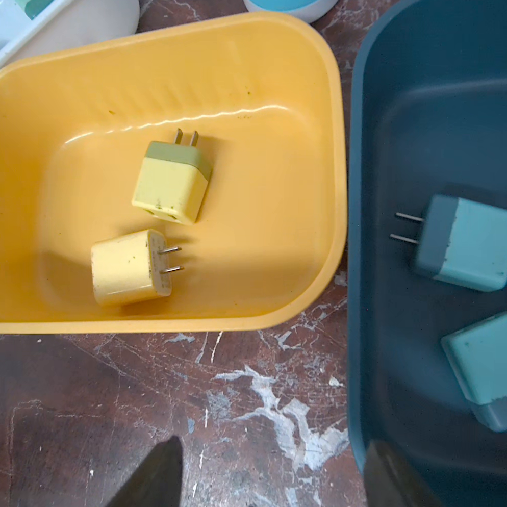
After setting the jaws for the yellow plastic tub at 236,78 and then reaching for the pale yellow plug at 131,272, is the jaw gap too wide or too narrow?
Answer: too wide
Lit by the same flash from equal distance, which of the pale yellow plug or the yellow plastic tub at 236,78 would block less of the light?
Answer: the pale yellow plug
